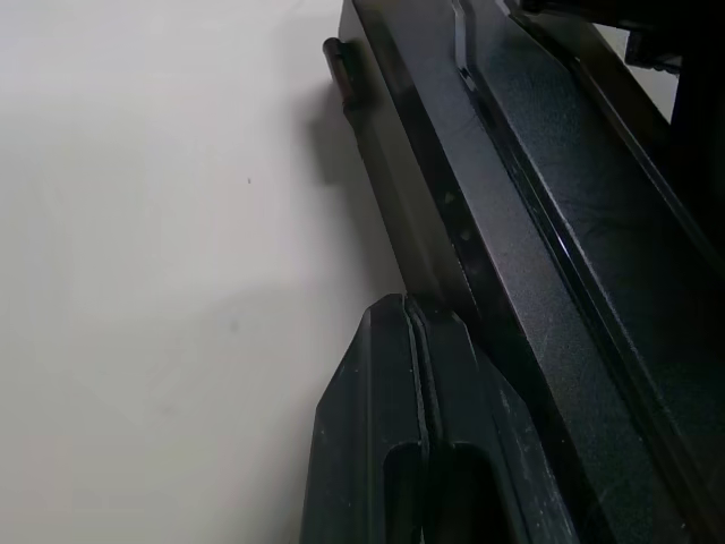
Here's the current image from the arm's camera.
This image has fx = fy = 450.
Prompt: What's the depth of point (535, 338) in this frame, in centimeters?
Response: around 7.4cm

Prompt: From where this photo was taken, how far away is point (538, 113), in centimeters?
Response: around 10.3cm

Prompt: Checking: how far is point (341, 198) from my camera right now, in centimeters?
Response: around 12.5cm

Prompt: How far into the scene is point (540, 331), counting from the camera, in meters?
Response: around 0.075m

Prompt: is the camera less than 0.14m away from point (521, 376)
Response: yes

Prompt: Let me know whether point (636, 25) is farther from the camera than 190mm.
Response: no

